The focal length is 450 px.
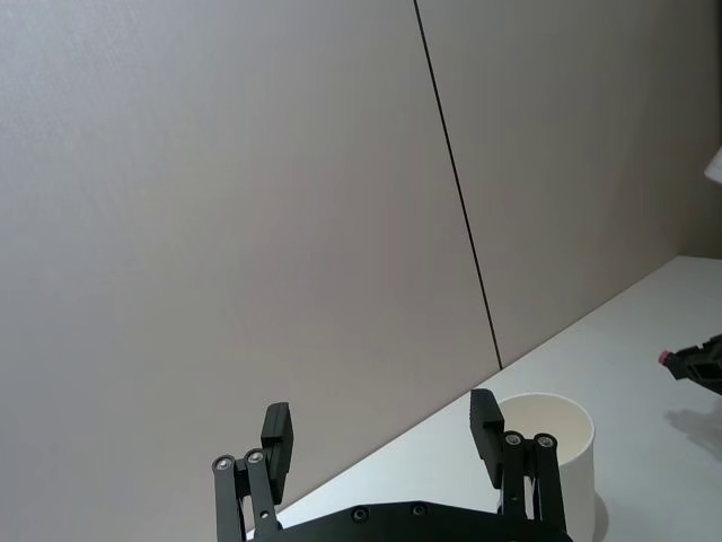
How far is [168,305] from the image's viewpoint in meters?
0.433

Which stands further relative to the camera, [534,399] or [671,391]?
[671,391]

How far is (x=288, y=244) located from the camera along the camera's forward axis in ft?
1.571

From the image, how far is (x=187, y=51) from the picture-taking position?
404 mm

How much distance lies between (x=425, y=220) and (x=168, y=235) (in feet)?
0.974

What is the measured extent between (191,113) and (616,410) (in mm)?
541

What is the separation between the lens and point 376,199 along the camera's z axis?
0.517 m

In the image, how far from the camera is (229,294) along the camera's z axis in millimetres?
459

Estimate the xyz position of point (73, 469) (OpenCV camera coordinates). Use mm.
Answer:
(-272, 186, 417)

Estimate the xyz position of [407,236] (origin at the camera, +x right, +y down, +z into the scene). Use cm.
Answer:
(5.9, -4.5, 54.6)

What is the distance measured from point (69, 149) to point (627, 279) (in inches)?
31.80

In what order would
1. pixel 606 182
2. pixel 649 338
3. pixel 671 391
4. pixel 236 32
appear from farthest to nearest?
pixel 606 182
pixel 649 338
pixel 671 391
pixel 236 32

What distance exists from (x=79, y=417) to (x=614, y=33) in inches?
32.71

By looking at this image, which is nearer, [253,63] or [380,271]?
[253,63]

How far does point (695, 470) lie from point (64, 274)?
591 millimetres

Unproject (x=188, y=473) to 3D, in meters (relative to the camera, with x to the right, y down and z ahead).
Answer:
(-0.183, 0.214, 0.471)

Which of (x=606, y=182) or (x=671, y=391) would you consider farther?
(x=606, y=182)

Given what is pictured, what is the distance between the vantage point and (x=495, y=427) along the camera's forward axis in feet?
0.524

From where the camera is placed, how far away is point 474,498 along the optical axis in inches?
17.20

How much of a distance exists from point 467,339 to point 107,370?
438 mm

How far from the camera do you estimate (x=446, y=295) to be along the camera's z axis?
0.589 m

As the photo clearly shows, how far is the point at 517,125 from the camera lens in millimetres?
592

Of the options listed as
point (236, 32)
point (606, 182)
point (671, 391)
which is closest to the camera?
point (236, 32)
